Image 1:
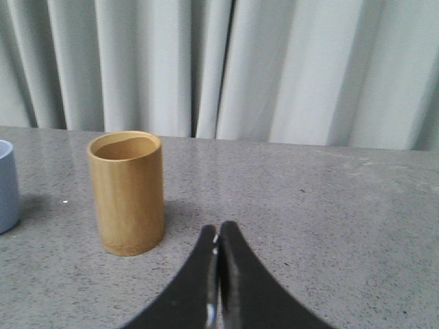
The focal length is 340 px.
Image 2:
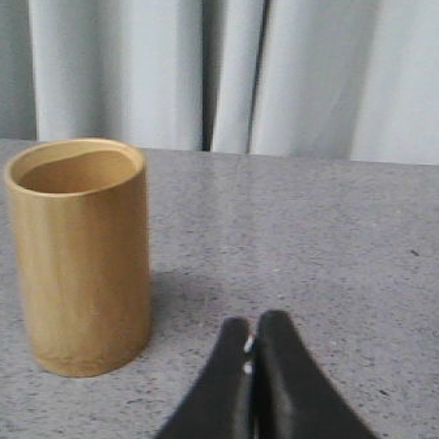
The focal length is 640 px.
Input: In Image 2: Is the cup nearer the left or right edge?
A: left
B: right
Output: A
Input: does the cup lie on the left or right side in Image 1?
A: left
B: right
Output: A
